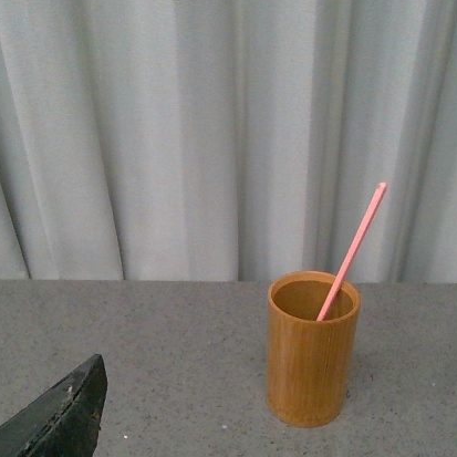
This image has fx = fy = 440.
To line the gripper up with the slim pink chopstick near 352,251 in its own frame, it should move 9.3 centimeters to the right and 12.2 centimeters down.
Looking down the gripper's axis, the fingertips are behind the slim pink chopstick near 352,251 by 28.5 centimeters.
